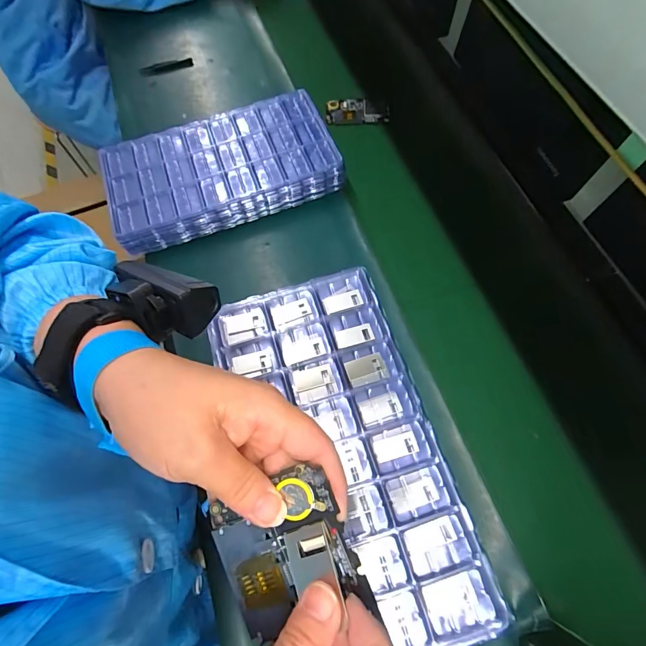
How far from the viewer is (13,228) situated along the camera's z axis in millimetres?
250

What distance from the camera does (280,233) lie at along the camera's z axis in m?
0.665

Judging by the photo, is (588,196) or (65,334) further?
(588,196)

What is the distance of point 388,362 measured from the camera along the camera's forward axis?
445mm

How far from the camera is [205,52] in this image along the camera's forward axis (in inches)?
33.96

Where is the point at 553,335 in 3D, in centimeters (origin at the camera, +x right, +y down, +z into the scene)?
(37.5, 2.0, 62.5)

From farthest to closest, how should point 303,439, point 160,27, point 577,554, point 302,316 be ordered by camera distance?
point 160,27 → point 577,554 → point 302,316 → point 303,439

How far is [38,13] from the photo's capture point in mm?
910

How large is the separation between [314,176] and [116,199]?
0.341 m

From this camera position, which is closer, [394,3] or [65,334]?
[65,334]

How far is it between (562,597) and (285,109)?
87.3 centimetres

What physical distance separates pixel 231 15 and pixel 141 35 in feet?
0.709

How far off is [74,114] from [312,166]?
85.2 centimetres

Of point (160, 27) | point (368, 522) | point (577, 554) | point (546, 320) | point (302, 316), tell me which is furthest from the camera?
point (160, 27)

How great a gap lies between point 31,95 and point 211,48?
0.565 m

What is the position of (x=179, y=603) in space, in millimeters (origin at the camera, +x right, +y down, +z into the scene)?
(-142, 278, 380)

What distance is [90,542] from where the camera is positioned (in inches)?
7.74

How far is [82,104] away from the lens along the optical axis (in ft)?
3.516

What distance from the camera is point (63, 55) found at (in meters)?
0.968

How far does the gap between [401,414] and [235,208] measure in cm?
43.0

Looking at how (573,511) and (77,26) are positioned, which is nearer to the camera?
(573,511)

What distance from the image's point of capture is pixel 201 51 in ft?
2.828

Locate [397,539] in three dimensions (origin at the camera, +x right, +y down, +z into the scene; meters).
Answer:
(0.072, 0.209, 0.371)
